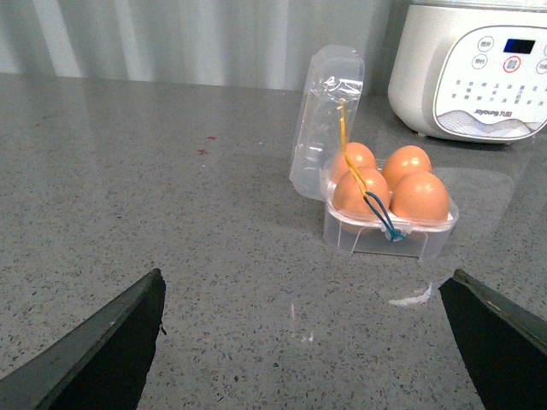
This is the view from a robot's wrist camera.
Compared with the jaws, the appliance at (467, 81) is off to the right.
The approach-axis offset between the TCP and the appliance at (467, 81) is thirty-six centimetres.
